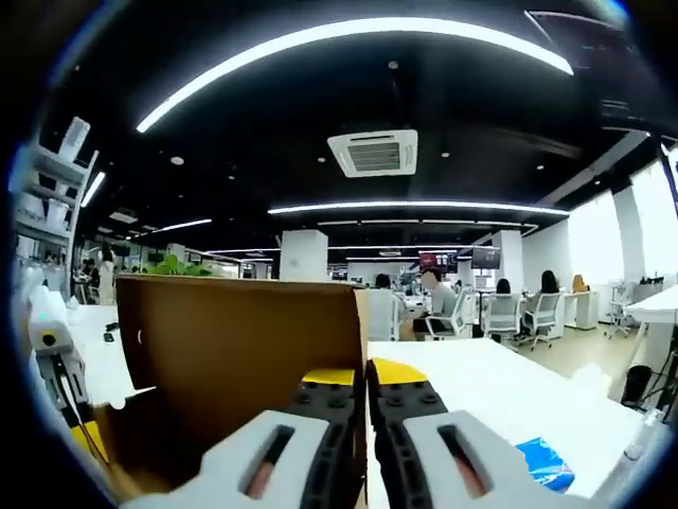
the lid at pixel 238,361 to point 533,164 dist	377 cm
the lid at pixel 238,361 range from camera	13 cm
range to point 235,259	490 cm
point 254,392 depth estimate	12 cm
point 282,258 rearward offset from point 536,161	265 cm
